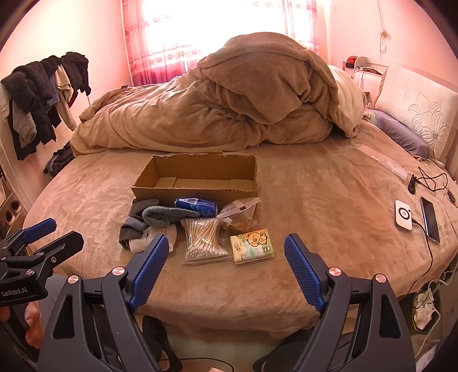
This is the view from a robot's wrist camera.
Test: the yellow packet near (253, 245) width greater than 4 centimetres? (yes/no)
yes
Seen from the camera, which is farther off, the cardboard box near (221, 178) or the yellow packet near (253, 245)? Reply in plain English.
Seen from the camera, of the cardboard box near (221, 178) and the yellow packet near (253, 245) the further one is the cardboard box.
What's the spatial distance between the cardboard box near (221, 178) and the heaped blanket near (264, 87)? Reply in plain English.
In the real scene, the cardboard box near (221, 178) and the heaped blanket near (264, 87) are separated by 26.0 centimetres, point to point.
